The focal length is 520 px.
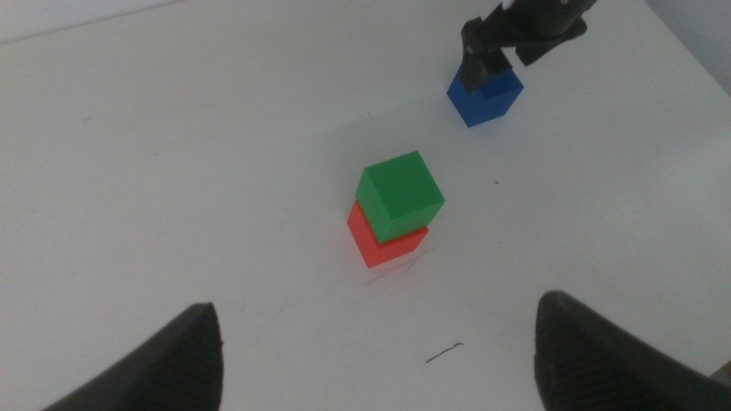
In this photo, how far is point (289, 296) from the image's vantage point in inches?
18.13

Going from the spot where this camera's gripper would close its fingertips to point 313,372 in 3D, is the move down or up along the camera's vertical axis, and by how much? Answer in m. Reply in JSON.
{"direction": "down", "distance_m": 0.109}

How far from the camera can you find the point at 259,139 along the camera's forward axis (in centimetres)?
54.6

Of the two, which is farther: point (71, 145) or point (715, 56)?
point (715, 56)

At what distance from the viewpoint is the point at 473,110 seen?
1.853 ft

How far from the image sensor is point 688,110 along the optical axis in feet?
2.138

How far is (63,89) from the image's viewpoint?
1.705 feet

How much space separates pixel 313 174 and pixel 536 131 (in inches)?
10.45

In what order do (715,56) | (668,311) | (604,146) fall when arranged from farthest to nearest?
1. (715,56)
2. (604,146)
3. (668,311)

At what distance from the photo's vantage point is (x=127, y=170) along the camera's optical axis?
491 mm

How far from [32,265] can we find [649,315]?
56.4cm

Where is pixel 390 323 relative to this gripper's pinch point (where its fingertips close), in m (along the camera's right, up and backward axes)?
(0.018, -0.075, -0.345)

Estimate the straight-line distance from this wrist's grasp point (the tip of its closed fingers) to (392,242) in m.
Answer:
0.323

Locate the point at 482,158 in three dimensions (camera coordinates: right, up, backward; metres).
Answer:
(0.130, 0.053, -0.573)

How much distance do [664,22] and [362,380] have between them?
723mm

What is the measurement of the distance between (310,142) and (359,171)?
0.063 metres

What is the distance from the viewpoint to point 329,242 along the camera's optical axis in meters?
0.493

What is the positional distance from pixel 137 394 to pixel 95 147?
0.479m

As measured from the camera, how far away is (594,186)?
0.574 metres

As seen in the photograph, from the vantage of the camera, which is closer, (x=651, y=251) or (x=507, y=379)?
(x=507, y=379)

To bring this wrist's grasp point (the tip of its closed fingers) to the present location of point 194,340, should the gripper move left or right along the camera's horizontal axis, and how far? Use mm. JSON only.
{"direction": "left", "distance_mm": 37}

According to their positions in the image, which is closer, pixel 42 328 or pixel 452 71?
pixel 42 328

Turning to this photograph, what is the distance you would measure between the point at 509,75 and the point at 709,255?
0.286 m

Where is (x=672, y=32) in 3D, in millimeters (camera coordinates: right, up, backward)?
(465, 263, -787)

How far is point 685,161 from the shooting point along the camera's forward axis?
610mm

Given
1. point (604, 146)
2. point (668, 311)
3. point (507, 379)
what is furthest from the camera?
point (604, 146)

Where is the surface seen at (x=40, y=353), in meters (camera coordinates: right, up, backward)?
(-0.254, -0.116, -0.406)
